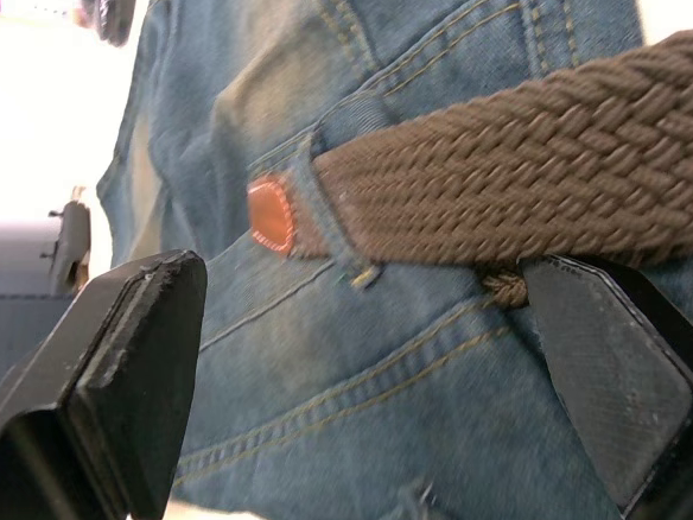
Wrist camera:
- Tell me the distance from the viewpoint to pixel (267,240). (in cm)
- 17.3 cm
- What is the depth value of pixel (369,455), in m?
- 0.130 m
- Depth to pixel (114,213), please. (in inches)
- 20.7 in
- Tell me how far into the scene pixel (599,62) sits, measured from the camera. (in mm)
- 80 mm
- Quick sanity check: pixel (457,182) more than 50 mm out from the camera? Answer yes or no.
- yes
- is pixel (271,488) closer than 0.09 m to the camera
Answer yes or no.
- no
